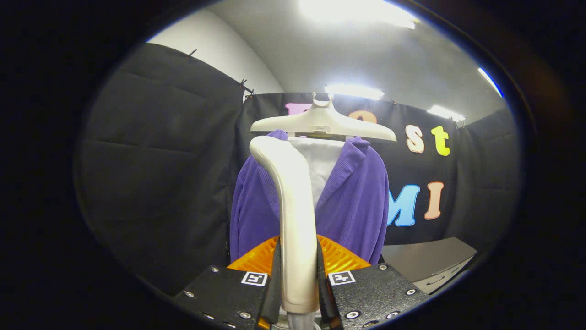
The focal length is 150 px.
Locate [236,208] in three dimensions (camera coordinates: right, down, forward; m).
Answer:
(-0.151, 0.105, 0.333)

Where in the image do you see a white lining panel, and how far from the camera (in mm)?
(322, 160), 302 mm

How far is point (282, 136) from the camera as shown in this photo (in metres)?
0.314

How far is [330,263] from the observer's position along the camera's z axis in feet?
0.266

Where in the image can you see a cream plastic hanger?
(322,123)

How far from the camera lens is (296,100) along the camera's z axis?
0.950 m

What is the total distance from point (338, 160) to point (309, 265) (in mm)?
229

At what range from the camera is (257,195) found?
29.8cm

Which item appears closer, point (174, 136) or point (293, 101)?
point (174, 136)

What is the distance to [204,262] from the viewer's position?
0.601 m

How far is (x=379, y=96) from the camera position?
242.8cm

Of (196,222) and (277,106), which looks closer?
(196,222)

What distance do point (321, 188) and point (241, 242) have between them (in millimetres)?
228

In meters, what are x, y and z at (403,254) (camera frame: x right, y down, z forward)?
(0.706, 0.644, 0.659)

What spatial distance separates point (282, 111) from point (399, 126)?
0.840 meters

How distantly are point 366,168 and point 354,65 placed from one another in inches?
106.92

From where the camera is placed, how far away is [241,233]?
0.963 feet

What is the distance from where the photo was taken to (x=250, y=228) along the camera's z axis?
0.289 m

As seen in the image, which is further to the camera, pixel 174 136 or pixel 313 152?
pixel 174 136
